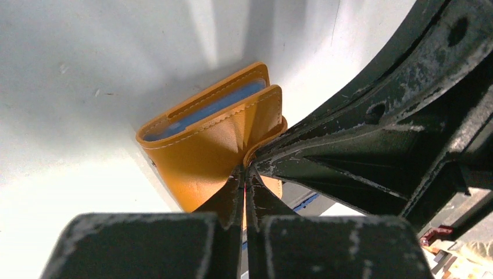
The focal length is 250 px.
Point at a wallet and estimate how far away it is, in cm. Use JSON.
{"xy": [202, 139], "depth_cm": 12.2}
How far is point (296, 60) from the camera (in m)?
0.152
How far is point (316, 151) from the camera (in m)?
0.123
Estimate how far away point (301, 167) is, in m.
0.135
